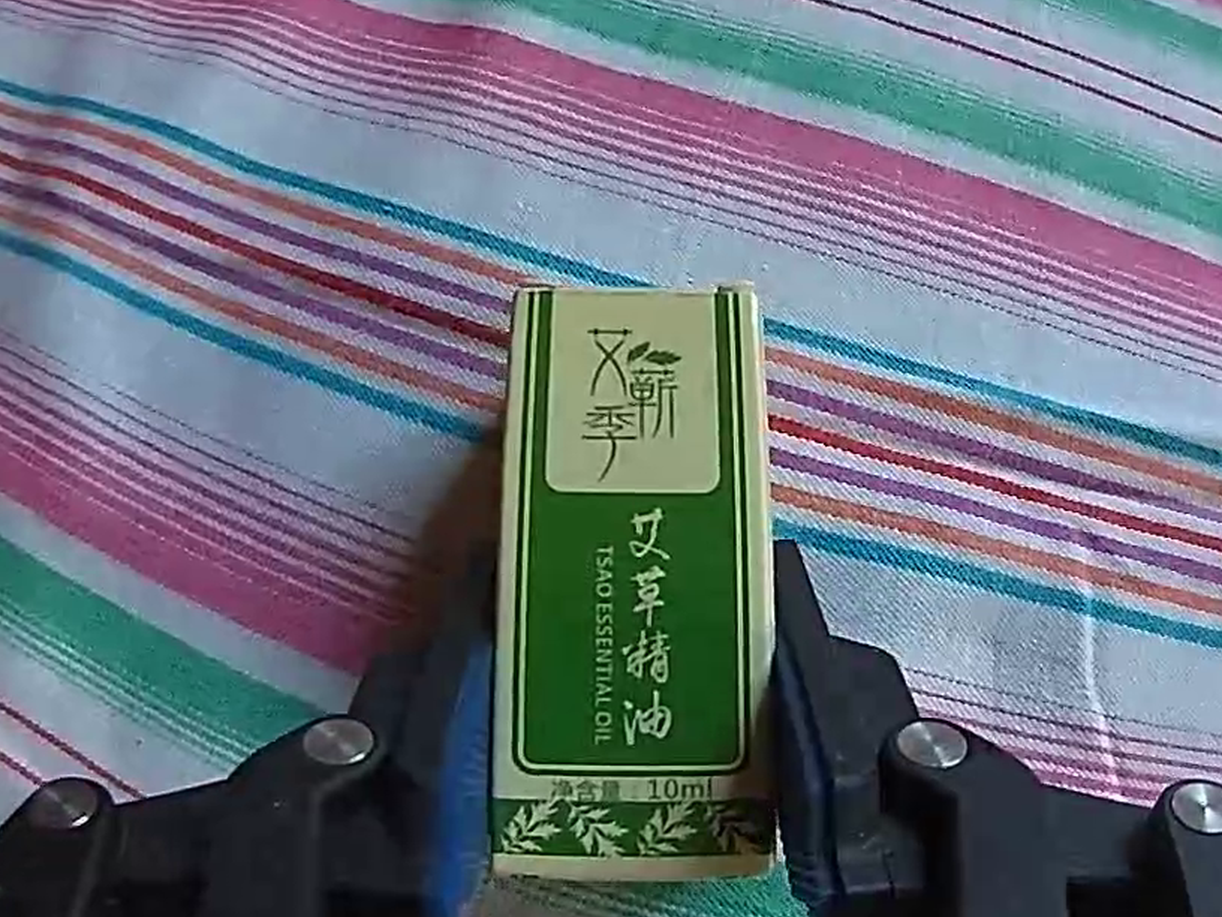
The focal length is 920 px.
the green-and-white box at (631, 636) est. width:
1.2 inches
